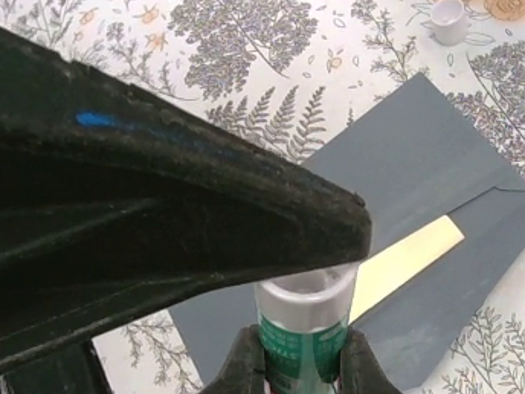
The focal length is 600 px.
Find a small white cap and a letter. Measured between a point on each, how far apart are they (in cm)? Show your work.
Small white cap: at (449, 19), depth ≈ 36.1 cm
Letter: at (406, 268), depth ≈ 33.8 cm
Offset in the image plane ≈ 15.3 cm
Depth offset = 36.1 − 33.8 = 2.3 cm
Distance = √(offset in the image plane² + depth offset²) = √(15.3² + 2.3²) = 15.5 cm
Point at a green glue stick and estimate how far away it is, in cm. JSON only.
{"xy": [298, 370], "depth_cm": 12.9}
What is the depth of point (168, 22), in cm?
47.2
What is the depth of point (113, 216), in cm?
8.3
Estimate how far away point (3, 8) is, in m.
0.561
